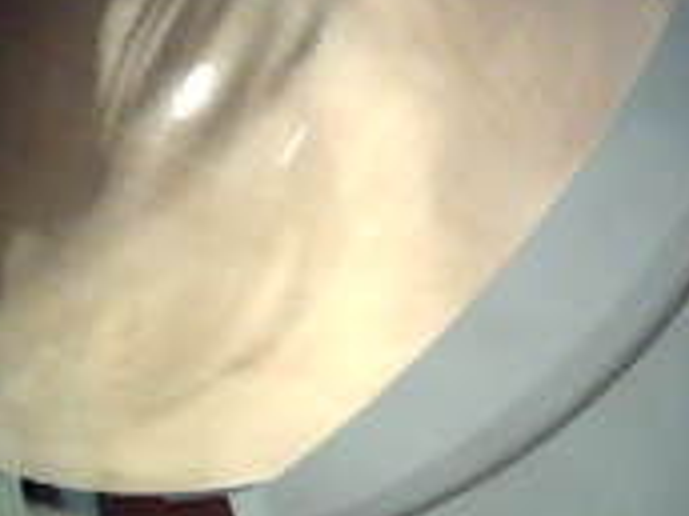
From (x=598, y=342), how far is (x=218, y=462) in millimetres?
599

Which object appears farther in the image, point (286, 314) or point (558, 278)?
point (558, 278)

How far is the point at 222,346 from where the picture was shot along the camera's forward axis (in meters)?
0.11

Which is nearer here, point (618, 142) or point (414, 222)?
point (414, 222)

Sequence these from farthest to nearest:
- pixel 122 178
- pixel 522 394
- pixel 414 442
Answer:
pixel 414 442, pixel 522 394, pixel 122 178

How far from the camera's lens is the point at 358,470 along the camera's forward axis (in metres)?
0.83

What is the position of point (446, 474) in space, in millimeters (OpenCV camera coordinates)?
(228, 534, 625)

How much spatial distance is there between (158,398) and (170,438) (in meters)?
0.06

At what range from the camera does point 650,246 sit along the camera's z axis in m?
0.36

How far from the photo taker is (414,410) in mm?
708

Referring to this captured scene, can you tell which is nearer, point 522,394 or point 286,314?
point 286,314

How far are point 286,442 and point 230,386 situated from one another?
13.0 centimetres

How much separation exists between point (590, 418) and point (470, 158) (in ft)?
2.04

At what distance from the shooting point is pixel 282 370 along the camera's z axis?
0.14 m

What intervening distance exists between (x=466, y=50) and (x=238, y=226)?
0.08 meters

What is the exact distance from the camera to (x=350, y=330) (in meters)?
0.14

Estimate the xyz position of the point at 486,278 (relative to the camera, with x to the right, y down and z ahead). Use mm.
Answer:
(90, 15, 179)

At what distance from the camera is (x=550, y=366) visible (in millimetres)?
491

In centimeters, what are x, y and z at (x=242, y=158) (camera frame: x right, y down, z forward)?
(-2.5, -2.4, 6.9)

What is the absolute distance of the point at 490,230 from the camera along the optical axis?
0.14 metres

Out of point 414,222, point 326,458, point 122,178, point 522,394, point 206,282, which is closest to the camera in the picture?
point 122,178

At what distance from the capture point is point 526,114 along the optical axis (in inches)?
3.81

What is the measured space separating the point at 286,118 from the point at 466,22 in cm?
5.8
